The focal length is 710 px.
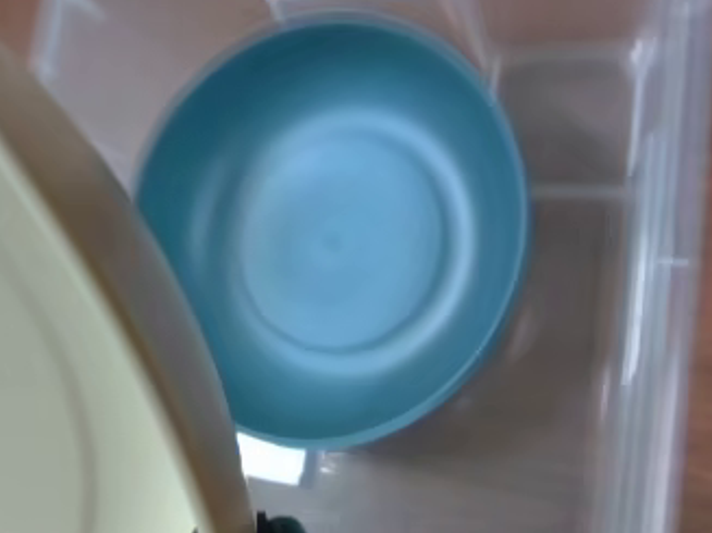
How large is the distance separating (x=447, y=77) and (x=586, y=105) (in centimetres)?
8.4

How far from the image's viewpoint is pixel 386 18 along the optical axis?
1.128ft

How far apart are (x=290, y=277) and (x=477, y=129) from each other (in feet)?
0.392

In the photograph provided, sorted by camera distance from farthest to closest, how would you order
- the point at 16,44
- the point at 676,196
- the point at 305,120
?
the point at 16,44 → the point at 305,120 → the point at 676,196

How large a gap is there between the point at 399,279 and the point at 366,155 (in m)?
0.067

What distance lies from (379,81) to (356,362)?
139 millimetres

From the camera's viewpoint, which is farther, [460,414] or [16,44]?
[16,44]

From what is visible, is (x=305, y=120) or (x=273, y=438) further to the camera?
(x=305, y=120)

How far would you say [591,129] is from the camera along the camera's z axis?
0.369 metres

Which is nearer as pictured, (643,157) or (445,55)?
(445,55)

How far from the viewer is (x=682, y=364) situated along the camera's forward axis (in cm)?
33.2

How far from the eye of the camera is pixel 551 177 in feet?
1.212

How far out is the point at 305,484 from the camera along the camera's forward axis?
37.0 cm

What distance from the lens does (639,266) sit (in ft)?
1.138

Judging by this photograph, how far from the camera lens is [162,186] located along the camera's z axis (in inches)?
14.25

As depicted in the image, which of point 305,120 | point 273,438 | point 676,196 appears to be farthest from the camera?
point 305,120

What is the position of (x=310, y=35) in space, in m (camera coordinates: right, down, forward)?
(-0.023, -0.114, 0.352)

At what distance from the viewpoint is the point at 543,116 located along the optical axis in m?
0.379

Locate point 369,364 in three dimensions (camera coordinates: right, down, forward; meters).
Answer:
(0.005, 0.048, 0.351)

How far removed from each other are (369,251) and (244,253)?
68 mm

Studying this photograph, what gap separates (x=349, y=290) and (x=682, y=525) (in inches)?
7.07

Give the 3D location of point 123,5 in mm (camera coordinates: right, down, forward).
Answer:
(-121, -136, 357)

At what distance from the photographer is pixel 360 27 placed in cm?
34.3
